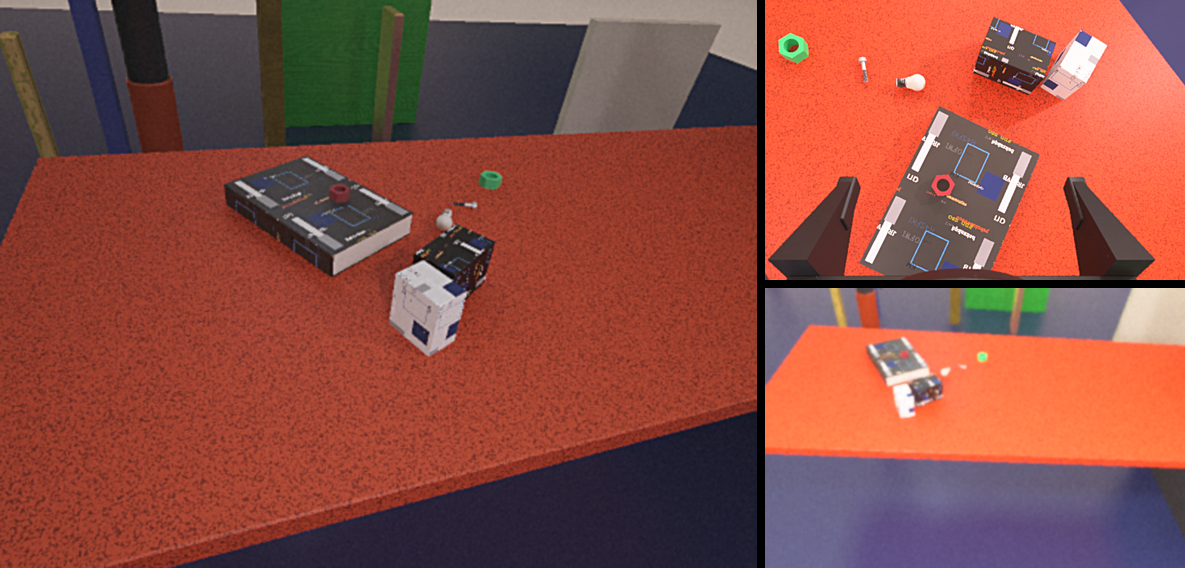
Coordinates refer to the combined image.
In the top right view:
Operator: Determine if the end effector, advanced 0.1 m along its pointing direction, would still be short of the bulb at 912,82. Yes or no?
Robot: yes
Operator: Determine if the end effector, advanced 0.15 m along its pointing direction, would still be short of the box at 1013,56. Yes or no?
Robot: yes
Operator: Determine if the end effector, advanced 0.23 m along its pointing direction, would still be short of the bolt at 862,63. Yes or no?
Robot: yes
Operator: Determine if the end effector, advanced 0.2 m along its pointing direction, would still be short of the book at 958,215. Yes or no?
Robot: no
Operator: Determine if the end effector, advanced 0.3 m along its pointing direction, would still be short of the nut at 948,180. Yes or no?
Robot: no
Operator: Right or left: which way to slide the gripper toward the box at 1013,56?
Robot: right
